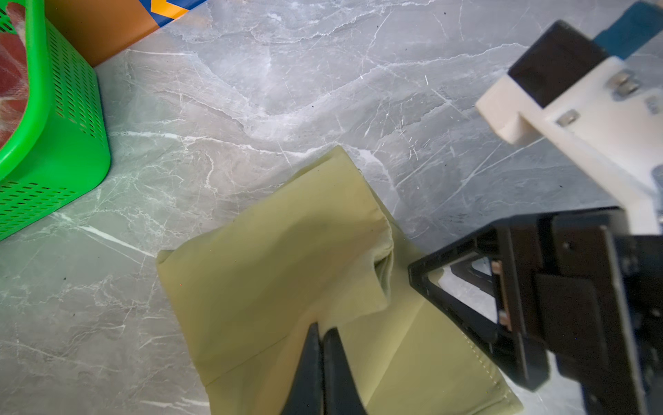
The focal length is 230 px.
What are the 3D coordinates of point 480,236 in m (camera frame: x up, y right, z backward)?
(-0.015, 0.075, -0.111)

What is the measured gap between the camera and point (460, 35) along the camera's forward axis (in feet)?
0.862

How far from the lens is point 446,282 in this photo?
19.8cm

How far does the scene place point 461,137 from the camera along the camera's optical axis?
23.0 cm

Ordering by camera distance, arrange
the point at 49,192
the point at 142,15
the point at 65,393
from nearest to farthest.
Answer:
the point at 65,393
the point at 49,192
the point at 142,15

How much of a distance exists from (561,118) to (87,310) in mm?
406

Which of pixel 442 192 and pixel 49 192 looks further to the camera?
pixel 49 192

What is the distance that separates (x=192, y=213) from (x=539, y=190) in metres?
0.338

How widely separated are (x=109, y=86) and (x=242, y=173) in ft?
0.847

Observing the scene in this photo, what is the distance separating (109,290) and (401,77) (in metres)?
0.380

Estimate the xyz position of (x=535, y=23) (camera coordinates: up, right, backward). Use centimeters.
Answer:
(18.2, 23.0, -25.2)

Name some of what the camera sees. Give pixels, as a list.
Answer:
- green mesh basket (54,144)

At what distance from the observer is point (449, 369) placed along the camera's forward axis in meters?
0.174

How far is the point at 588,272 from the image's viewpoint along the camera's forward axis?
0.246ft

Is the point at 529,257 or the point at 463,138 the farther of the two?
the point at 463,138

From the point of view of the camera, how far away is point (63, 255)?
26.5cm

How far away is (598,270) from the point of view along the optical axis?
0.073 m

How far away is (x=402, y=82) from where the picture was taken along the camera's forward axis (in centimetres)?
25.8
